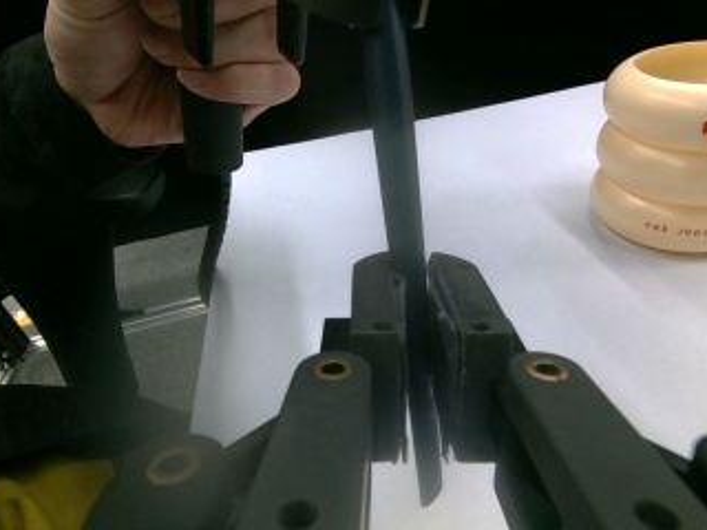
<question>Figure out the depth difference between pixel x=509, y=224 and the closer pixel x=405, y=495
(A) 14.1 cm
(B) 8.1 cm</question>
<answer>A</answer>
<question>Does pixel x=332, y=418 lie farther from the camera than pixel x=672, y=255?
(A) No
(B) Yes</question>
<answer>A</answer>
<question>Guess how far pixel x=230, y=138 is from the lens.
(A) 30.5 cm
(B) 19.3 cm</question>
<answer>B</answer>
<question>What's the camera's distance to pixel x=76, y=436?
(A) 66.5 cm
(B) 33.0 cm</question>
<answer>B</answer>
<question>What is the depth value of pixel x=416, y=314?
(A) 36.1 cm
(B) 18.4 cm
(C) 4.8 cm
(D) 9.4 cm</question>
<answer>D</answer>
